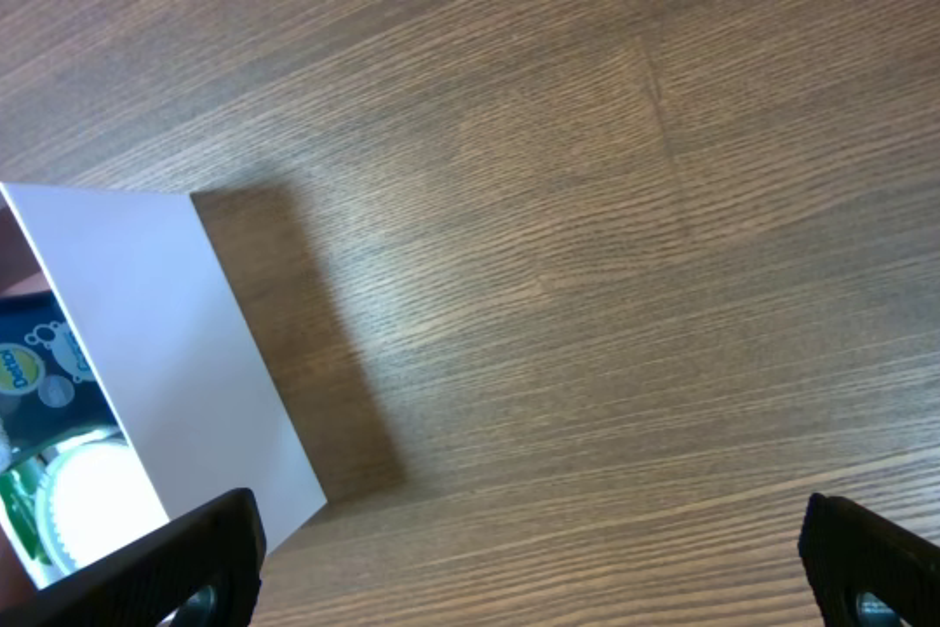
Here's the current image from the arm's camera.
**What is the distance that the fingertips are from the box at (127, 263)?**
About 25.4 cm

